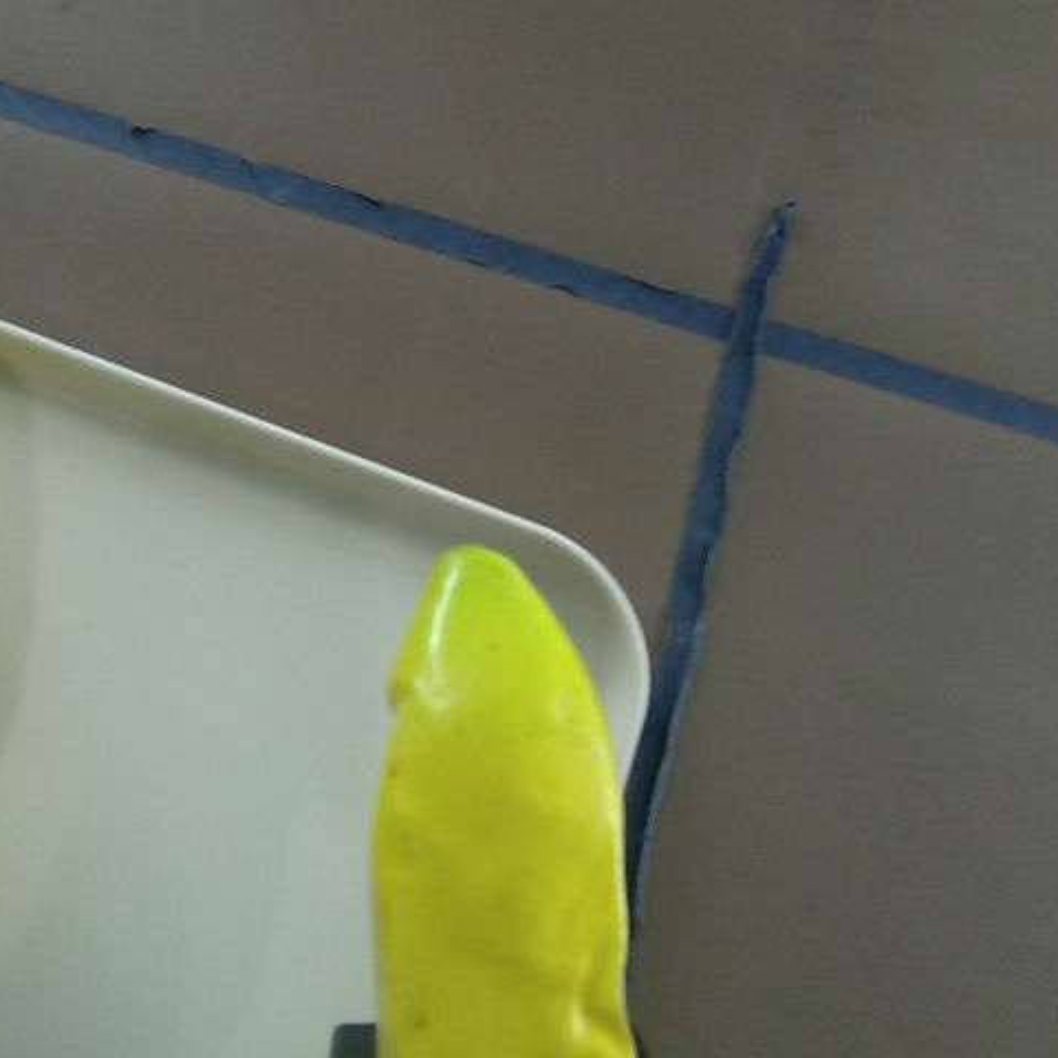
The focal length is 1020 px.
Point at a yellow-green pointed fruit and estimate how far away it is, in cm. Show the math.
Position in the image: (499, 827)
Edge pixels: (377, 808), (620, 799)
Size in the image = √((620 - 377)² + (808 - 799)²) = 243 px
Physical size ≈ 3.4 cm
Distance from the camera = focal length × physical size / size in the image = 1020 × 3.4 / 243 = 14.3 cm
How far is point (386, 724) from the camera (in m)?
0.230
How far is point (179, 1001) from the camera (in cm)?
21.5
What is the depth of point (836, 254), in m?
0.263
